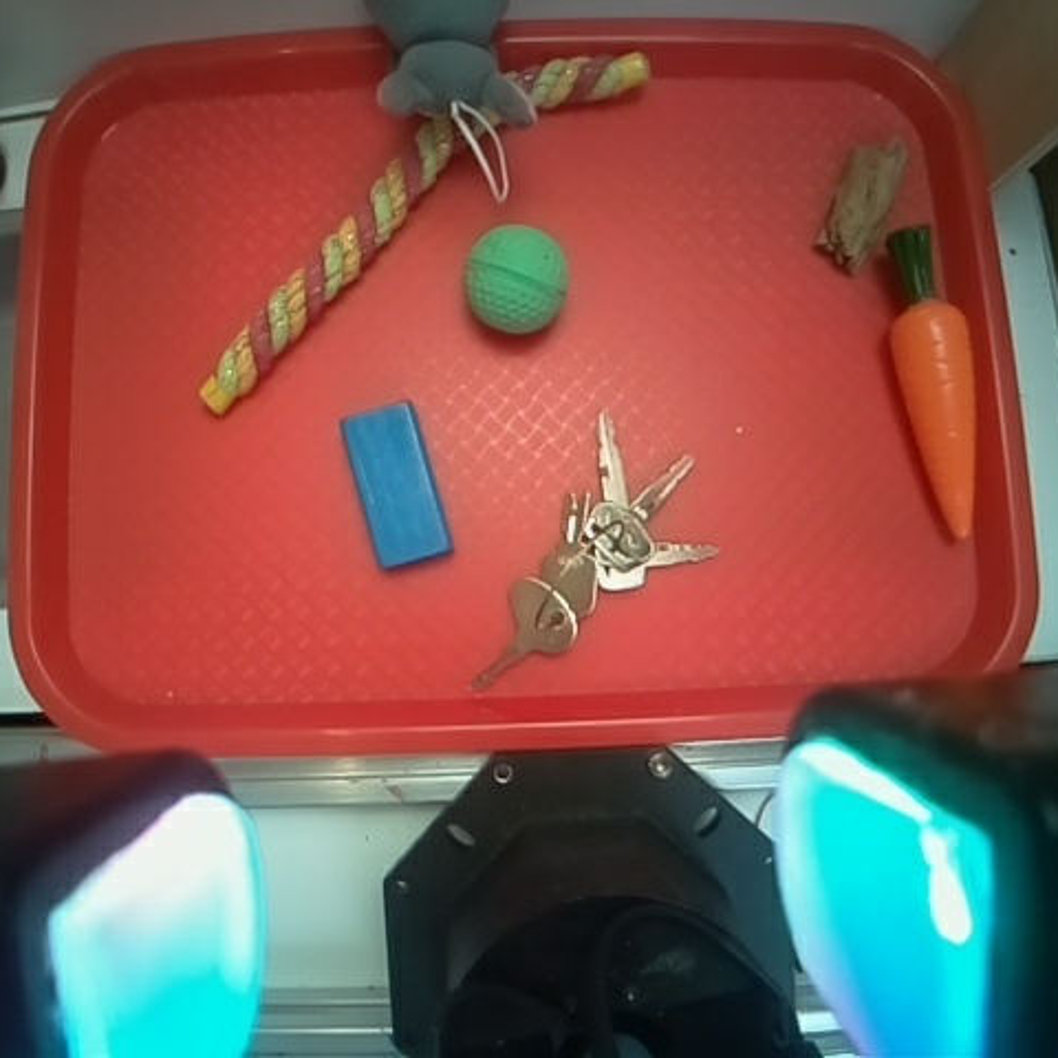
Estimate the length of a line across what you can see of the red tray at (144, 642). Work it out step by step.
Real size ≈ 42.2 cm
Edge pixels: (16, 408), (1009, 364)
Size in the image = √((1009 − 16)² + (408 − 364)²) = 994 px
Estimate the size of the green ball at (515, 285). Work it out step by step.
Real size ≈ 4.3 cm
Edge pixels: (515, 225), (515, 333)
Size in the image = 333 − 225 = 108 px
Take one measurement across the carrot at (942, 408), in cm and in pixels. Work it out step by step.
Real size ≈ 13.5 cm
Edge pixels: (907, 227), (968, 536)
Size in the image = √((968 − 907)² + (536 − 227)²) = 315 px
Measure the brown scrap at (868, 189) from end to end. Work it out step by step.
Real size ≈ 5.9 cm
Edge pixels: (840, 267), (885, 143)
Size in the image = √((885 − 840)² + (267 − 143)²) = 132 px
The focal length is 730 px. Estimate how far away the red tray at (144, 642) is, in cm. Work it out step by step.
Depth = focal length × real size / size in the image = 730 × 42.2 / 994 = 31.0 cm
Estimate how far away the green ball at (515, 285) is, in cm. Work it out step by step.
Depth = focal length × real size / size in the image = 730 × 4.3 / 108 = 29.1 cm
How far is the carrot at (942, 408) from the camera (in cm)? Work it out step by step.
Depth = focal length × real size / size in the image = 730 × 13.5 / 315 = 31.3 cm
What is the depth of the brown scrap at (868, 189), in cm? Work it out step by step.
Depth = focal length × real size / size in the image = 730 × 5.9 / 132 = 32.6 cm
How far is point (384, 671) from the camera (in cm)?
30.7
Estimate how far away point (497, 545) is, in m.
0.311
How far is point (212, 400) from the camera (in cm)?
30.8
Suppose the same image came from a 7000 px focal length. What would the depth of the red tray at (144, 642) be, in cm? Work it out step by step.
Depth = focal length × real size / size in the image = 7000 × 42.2 / 994 = 297.2 cm
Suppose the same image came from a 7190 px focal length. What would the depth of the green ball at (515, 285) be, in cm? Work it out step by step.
Depth = focal length × real size / size in the image = 7190 × 4.3 / 108 = 286.3 cm
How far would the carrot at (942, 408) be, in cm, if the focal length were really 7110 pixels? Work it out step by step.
Depth = focal length × real size / size in the image = 7110 × 13.5 / 315 = 304.7 cm
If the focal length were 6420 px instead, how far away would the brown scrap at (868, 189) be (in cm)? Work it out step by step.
Depth = focal length × real size / size in the image = 6420 × 5.9 / 132 = 287.0 cm
